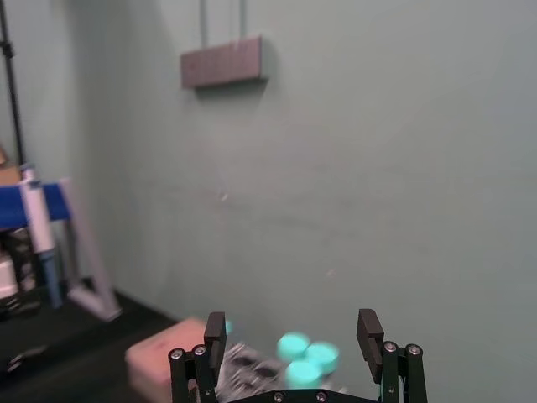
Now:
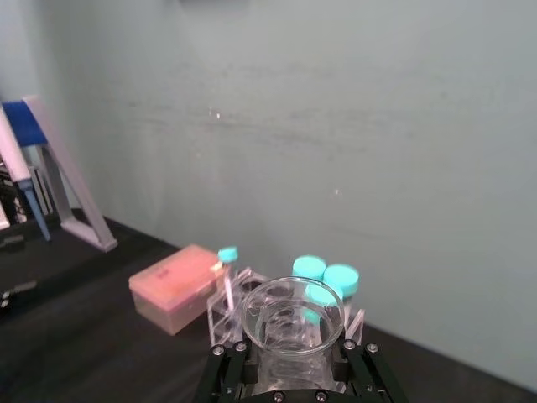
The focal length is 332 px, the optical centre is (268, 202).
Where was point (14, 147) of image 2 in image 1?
[46, 222]
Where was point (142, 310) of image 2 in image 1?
[135, 382]
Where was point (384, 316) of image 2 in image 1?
hidden
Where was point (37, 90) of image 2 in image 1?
[68, 169]
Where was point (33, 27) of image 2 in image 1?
[74, 115]
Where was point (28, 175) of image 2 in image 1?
[52, 246]
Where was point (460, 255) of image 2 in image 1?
[451, 342]
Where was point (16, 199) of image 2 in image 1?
[27, 264]
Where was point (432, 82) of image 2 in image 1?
[412, 179]
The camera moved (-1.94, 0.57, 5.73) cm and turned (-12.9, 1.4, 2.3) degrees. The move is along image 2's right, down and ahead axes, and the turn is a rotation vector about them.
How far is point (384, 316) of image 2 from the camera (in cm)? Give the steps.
Match in image 1: hidden, so can't triangulate
Depth by eye ≈ 75.2 cm
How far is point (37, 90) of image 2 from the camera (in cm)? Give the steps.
Match in image 1: (68, 169)
Lens distortion: small
Without the rotation = (68, 169) rotated by (12.9, -1.4, -2.3) degrees = (44, 98)
Disparity in y = 98 - 90 = 8 px, too small to triangulate
Depth by eye ≈ 129.6 cm
